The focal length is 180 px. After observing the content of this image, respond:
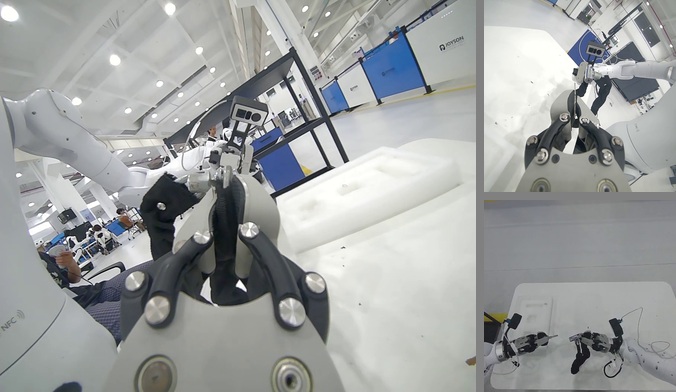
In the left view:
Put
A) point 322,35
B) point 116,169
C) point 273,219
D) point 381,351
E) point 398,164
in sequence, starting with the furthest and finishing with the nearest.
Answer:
point 322,35
point 116,169
point 398,164
point 381,351
point 273,219

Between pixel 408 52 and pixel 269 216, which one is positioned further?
pixel 408 52

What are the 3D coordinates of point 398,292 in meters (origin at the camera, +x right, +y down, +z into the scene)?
(0.194, 0.119, 0.181)

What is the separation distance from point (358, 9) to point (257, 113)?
7402 millimetres

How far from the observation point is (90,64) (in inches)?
146.32

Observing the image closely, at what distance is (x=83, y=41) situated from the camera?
3.27 meters

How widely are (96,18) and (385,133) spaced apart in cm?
512.6

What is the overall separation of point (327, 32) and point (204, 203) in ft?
24.89

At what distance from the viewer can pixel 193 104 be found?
6.20 metres

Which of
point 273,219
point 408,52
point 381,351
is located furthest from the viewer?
point 408,52

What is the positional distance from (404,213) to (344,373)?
253mm

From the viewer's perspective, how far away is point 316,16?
4.61 metres

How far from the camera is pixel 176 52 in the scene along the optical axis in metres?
4.63

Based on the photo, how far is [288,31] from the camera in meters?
3.19

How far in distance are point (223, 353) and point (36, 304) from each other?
336 millimetres

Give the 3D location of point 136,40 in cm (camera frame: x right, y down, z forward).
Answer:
(-204.9, -332.4, 383.0)

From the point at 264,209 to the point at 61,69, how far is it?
5.49 m

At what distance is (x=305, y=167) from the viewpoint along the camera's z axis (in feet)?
7.56

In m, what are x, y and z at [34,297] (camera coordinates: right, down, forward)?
(-0.269, 0.155, 0.227)

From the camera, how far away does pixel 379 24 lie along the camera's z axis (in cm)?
379.4

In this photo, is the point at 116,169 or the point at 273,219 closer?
the point at 273,219

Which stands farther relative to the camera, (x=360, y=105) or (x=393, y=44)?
(x=360, y=105)

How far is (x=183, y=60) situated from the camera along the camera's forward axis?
5.04 metres
